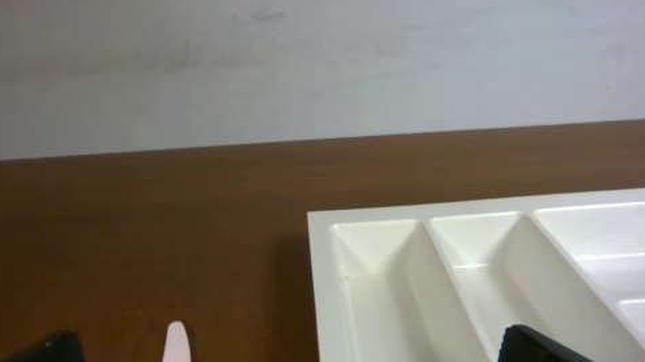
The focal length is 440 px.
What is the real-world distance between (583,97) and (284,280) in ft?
1.650

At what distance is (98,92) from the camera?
1.879ft

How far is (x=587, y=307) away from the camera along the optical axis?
10.95 inches

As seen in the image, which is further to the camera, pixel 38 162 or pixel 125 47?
pixel 38 162

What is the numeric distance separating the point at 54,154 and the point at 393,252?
52.0 centimetres

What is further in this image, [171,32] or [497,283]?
[171,32]

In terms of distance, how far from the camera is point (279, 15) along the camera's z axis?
544 millimetres

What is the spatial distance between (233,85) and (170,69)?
84 millimetres

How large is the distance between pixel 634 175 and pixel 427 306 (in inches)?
12.98

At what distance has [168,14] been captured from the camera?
535mm

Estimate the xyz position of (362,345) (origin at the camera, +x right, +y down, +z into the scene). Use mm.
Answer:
(28, 116, 307)

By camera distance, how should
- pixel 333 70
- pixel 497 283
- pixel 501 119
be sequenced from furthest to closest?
pixel 501 119, pixel 333 70, pixel 497 283

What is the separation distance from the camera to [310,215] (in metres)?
0.362

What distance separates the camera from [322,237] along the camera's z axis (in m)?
0.334

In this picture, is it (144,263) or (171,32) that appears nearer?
(144,263)

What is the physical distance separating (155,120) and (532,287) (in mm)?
497

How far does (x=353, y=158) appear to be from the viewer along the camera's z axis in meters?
0.568

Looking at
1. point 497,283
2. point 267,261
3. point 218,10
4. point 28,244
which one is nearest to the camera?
point 497,283

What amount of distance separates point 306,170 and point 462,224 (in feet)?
0.772

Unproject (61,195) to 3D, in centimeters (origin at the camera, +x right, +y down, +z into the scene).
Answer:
(-32.0, 1.8, 51.3)

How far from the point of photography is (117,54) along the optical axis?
0.553 metres

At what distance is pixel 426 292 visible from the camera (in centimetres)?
33.5

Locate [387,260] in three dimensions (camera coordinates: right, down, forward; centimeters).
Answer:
(5.3, 6.6, 36.4)
